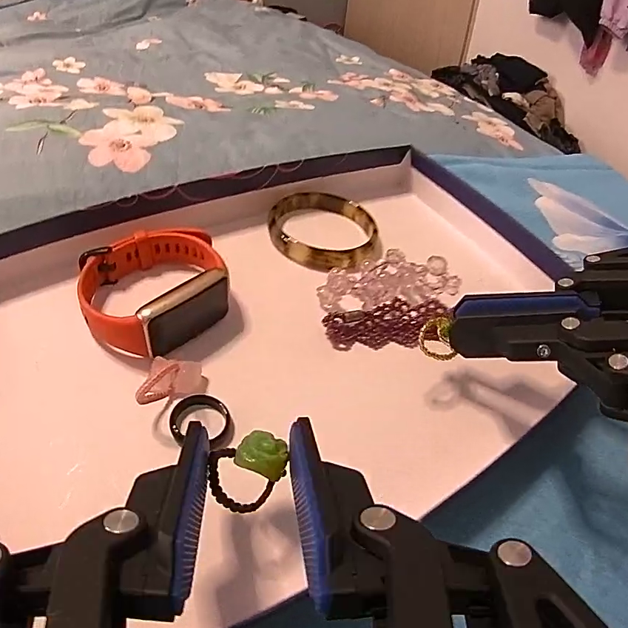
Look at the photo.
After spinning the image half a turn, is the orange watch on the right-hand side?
yes

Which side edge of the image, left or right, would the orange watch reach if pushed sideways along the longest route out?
right

